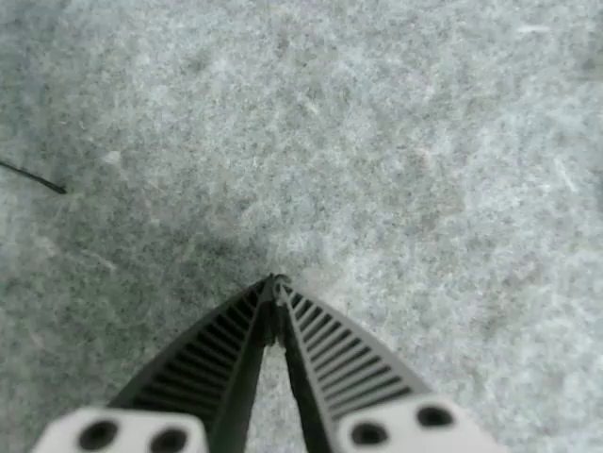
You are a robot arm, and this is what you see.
<question>From the camera's point of view, is pixel <433, 58> more than 9 cm away?</question>
<answer>Yes</answer>
<question>How far back from the lens is pixel <70, 27>?</question>
<answer>About 13.3 cm from the camera.</answer>
<question>How far is pixel <449, 127> from where the picture was taken?</question>
<answer>13.1 cm, roughly.</answer>
<question>Of pixel <337, 436> and pixel <338, 112>, which has the smaller depth?</question>
<answer>Closer: pixel <337, 436></answer>
<question>I want to know how far pixel <65, 337> is from the camera.</question>
<answer>It's roughly 12.6 cm from the lens.</answer>
<question>What distance is there between pixel <449, 127> and pixel <338, 112>?</question>
<answer>I get 3.4 cm.</answer>
